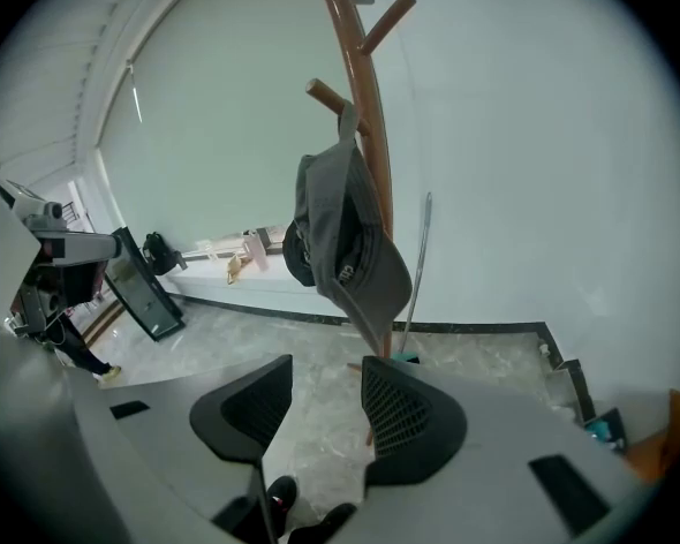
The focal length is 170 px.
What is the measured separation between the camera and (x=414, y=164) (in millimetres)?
474

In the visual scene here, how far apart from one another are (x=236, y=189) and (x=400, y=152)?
92.7 cm

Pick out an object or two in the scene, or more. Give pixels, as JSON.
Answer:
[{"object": "brown wooden coat rack", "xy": [367, 99]}, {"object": "grey cap", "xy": [350, 242]}]

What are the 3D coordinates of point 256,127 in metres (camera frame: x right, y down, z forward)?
(-0.411, -0.718, 0.655)

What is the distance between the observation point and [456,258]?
645 mm

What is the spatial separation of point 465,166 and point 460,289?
0.548 m

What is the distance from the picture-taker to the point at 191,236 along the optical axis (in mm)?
1209

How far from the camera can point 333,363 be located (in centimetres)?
88.5

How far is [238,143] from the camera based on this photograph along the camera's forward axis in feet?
2.340

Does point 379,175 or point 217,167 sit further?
point 217,167

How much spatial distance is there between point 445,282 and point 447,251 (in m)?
0.169

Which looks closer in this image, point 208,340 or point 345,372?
point 345,372

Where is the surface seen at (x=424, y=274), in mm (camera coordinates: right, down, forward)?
(376, 14, 732)

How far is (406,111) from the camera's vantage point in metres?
0.376

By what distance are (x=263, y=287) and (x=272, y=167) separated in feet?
2.471

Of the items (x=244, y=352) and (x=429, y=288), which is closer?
(x=429, y=288)

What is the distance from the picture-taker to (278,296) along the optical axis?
1.136 meters

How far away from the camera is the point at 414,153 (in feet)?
1.485
